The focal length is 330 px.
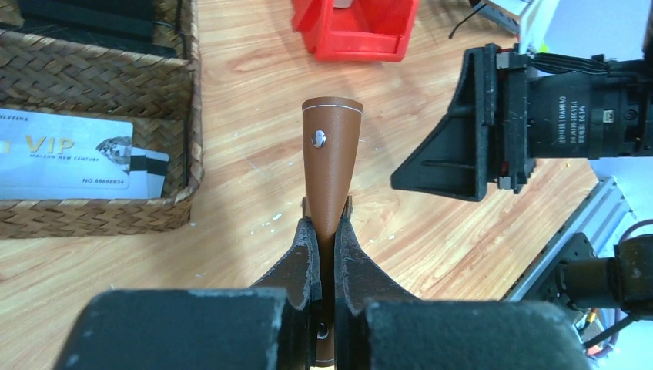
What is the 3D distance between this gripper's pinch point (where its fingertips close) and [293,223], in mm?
158

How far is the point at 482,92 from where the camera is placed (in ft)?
0.668

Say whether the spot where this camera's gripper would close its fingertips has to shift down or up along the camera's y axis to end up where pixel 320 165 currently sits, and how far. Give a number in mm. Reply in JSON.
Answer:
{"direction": "up", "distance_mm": 26}

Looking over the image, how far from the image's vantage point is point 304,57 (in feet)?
1.195

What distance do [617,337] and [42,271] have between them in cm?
66.5

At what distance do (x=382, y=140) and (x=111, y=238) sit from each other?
0.275 meters

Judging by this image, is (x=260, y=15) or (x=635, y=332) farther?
(x=635, y=332)

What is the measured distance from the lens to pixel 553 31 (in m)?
0.613

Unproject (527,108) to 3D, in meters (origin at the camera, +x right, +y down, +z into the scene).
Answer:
(0.120, -0.049, 0.203)

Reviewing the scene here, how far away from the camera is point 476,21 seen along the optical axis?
56.1cm

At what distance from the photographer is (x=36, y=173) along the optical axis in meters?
0.222

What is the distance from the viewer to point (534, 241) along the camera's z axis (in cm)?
46.0

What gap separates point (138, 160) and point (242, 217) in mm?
90

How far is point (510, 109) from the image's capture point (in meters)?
0.206

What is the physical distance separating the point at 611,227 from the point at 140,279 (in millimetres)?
714

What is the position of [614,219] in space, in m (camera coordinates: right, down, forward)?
(0.504, 0.056, 0.588)

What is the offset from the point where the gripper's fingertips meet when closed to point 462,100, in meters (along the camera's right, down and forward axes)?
(0.088, -0.076, 0.073)

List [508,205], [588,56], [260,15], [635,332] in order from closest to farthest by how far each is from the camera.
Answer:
[260,15]
[508,205]
[635,332]
[588,56]

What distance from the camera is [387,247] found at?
1.124 feet

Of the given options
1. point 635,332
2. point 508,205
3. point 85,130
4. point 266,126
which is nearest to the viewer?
point 85,130

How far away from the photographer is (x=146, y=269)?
0.786 ft

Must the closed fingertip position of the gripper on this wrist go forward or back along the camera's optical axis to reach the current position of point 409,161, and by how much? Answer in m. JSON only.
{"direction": "forward", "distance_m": 0.109}

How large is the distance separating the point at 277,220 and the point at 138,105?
142mm

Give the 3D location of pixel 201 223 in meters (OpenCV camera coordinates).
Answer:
(-0.105, 0.029, 0.266)

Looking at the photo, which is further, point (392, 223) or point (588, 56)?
point (588, 56)

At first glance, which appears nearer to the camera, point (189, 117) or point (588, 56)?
point (189, 117)

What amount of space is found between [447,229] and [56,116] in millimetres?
380
